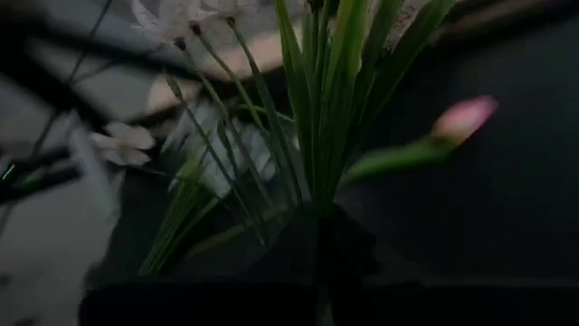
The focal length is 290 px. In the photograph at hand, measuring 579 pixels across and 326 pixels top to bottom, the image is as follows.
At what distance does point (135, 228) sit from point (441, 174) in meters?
0.345

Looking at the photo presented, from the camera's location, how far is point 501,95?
300 mm

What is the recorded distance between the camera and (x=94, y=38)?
287mm

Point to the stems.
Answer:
[318,136]

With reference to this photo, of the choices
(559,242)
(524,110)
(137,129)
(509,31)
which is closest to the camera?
(559,242)

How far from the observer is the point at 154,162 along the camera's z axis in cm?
39.8

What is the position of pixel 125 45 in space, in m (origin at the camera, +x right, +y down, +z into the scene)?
(-0.172, -0.122, 0.300)

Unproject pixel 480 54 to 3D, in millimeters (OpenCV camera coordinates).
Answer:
(217, -126, 334)

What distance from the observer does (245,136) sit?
1.125 feet

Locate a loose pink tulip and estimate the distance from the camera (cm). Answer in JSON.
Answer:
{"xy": [463, 118], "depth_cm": 26.9}

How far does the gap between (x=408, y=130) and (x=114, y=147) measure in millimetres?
366

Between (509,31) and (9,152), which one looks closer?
(509,31)

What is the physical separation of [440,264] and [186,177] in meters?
0.255

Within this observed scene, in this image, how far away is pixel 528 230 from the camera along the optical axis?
232mm

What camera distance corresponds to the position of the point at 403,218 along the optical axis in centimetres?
26.5

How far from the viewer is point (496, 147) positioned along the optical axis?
0.274m

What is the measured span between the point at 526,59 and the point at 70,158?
616 mm

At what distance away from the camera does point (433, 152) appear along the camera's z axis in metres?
0.285

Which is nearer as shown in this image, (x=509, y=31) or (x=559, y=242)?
(x=559, y=242)
